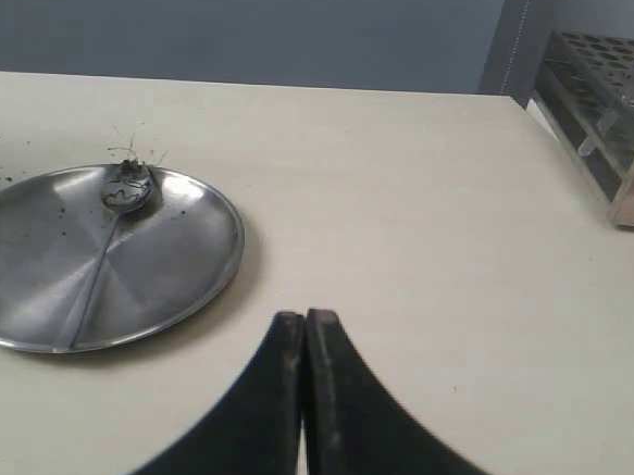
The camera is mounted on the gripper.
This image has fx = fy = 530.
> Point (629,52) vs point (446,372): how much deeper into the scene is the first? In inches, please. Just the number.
9.3
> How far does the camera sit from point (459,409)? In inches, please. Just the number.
12.8
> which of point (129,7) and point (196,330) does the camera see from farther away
point (129,7)
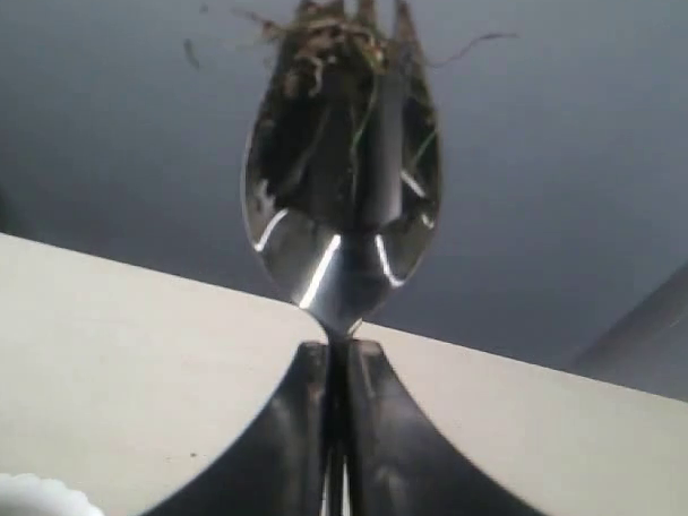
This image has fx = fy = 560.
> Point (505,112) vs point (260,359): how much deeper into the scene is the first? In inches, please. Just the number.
7.8
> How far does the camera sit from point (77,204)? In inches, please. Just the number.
33.7
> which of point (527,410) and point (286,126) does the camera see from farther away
point (527,410)
